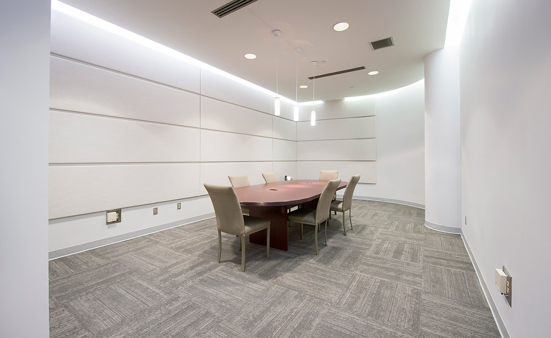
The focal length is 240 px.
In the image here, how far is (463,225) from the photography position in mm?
3465

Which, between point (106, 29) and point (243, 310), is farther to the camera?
point (106, 29)

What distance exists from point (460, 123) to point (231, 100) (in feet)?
13.7

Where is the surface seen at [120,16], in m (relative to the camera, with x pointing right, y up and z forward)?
(-1.93, 1.89, 2.95)

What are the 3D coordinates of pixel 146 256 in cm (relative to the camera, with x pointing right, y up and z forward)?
(-160, -109, 295)

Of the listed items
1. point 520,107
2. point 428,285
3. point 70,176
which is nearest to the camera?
point 520,107

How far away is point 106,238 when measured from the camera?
331cm

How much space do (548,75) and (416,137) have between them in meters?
5.49

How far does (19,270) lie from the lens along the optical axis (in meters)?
1.00

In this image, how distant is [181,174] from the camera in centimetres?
427

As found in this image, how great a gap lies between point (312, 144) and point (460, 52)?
14.8 feet

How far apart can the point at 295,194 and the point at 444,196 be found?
2671mm

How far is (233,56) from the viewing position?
4.10m

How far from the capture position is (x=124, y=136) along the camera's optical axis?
11.4ft

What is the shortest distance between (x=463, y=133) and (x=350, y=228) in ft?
7.29

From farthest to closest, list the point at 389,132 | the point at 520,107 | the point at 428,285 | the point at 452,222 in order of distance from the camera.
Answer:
the point at 389,132, the point at 452,222, the point at 428,285, the point at 520,107

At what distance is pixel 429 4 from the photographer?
108 inches

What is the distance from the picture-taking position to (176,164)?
4.18 m

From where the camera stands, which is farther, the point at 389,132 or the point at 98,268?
the point at 389,132

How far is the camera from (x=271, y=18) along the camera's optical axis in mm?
2977

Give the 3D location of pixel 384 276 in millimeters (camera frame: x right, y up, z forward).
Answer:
(1133, -1123, 2484)

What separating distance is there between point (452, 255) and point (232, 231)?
9.07ft

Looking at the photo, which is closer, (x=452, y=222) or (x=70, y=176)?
(x=70, y=176)
